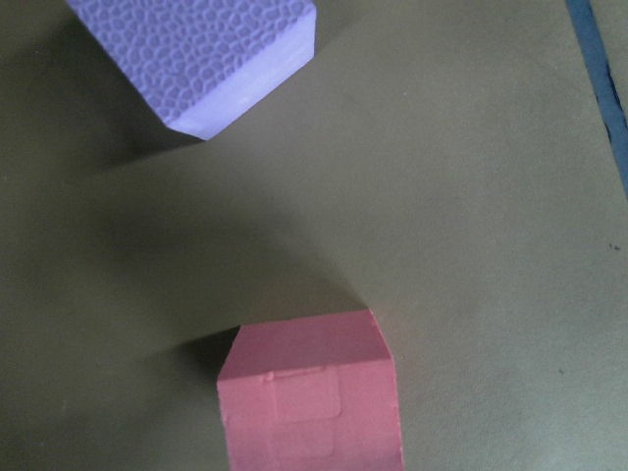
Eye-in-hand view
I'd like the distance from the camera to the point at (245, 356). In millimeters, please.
About 173 mm.
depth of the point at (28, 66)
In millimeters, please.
199 mm from the camera.
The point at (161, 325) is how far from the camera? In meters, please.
Roughly 0.214 m.
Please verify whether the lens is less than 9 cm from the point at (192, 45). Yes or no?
No.
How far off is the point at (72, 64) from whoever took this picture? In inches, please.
It's roughly 7.8 in from the lens.
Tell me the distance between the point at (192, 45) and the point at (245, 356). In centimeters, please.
~11.1 cm
